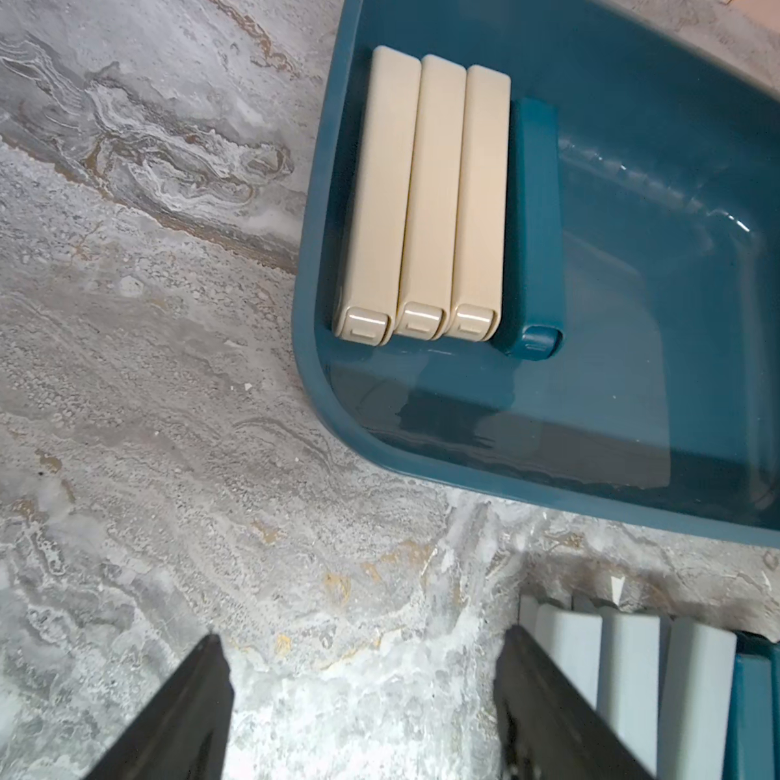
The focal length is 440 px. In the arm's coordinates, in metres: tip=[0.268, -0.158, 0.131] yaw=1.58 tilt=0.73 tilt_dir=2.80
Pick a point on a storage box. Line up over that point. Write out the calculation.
Storage box: at (698, 303)
Spot straight below the gripper: (293, 567)
Offset right in the image ~ 0.268 m
Offset up in the image ~ 0.150 m
Image right, in the arm's axes = (cos(yaw), sin(yaw)) = (cos(1.58), sin(1.58)) = (-0.009, 1.000)
Image up, in the arm's axes = (-sin(yaw), cos(yaw)) = (-1.000, -0.009)
Move = offset right * image right + offset up * image up = 0.268 * (-0.009, 1.000) + 0.150 * (-1.000, -0.009) = (-0.152, 0.267) m
Target = tip + move = (0.268, -0.158) + (-0.152, 0.267) = (0.116, 0.109) m
Length of the move = sqrt((-0.152)**2 + 0.267**2) = 0.307 m
Lined up before the move (within 0.02 m)? 0.307 >= 0.02, so no
